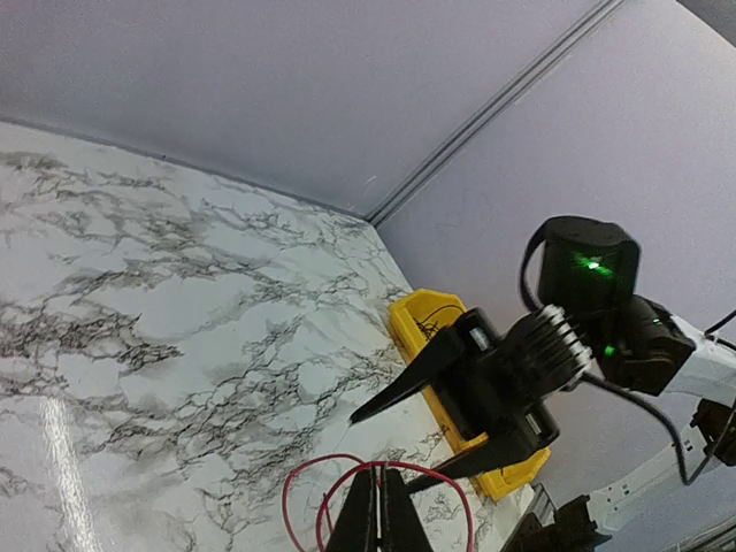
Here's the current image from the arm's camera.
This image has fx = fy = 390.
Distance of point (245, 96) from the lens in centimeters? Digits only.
51.9
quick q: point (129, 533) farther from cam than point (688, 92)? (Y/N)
N.
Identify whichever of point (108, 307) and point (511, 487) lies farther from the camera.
point (511, 487)
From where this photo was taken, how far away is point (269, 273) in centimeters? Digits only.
52.5
